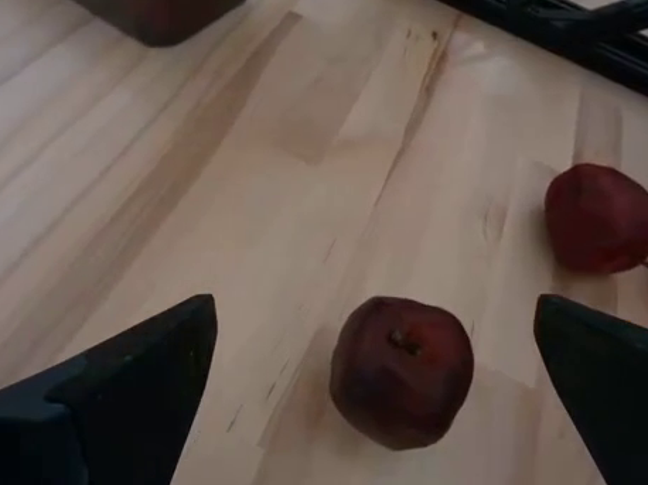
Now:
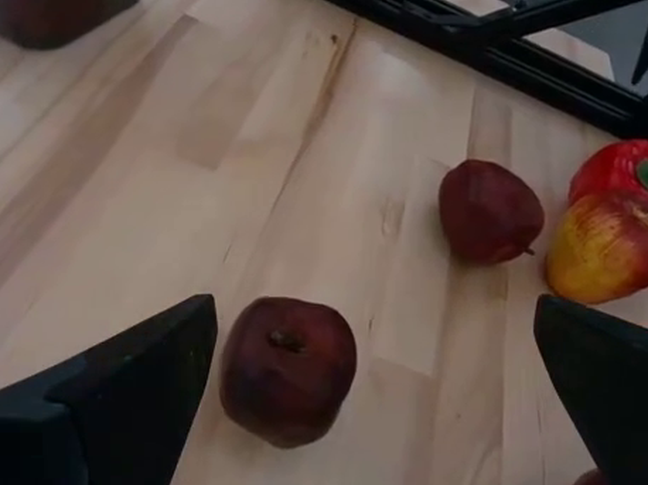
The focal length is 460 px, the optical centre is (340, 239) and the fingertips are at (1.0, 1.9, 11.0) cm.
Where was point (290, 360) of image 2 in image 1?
[408, 361]
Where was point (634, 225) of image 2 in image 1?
out of view
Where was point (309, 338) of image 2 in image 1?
[426, 340]
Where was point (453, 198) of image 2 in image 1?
[562, 204]
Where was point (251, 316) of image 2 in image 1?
[367, 314]
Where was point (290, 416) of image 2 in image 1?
[404, 418]
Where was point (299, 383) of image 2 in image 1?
[416, 385]
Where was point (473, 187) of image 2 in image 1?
[585, 193]
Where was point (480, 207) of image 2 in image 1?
[592, 214]
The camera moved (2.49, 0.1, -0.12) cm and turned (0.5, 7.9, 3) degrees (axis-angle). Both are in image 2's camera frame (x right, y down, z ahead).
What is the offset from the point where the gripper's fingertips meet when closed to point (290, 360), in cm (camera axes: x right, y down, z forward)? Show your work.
Same point in image 1: (408, 361)
Lens distortion: small
Corrected for the turn = (408, 361) rotated by (-0.5, -7.9, -3) degrees = (351, 362)
Parallax in x = 351 - 290 = 61 px
Pixels from centre = 351 - 340 = 11 px
Depth = (focal length * move right - pixels from centre * move ahead) / parallax = (460 * 2.49 - 11 * (-0.12)) / 61 = (1145.4 - (-1.32)) / 61 = 1146.72 / 61 = 18.8 cm
Right of the camera = (x - centre x) * depth / focal length = (290 - 340) * 18.8 / 460 = -2.0 cm
Down from the camera = (y - centre y) * depth / focal length = (360 - 239) * 18.8 / 460 = 4.9 cm
From the fingertips = (right, down, depth) - fingertips = (-2.0, 4.9, 18.8) - (1.0, 1.9, 11.0) = (-3.0, 3.0, 7.8) cm
Between the fingers? no
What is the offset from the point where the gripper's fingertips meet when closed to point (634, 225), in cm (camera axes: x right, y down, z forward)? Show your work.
Same point in image 1: out of view, so can't triangulate
Depth: about 30.0 cm
Right of the camera: about 19.4 cm
Down from the camera: about -0.9 cm
From the fingertips = (right, down, depth) - fingertips = (19.4, -0.9, 30.0) - (1.0, 1.9, 11.0) = (18.4, -2.8, 19.0) cm
Between the fingers? no
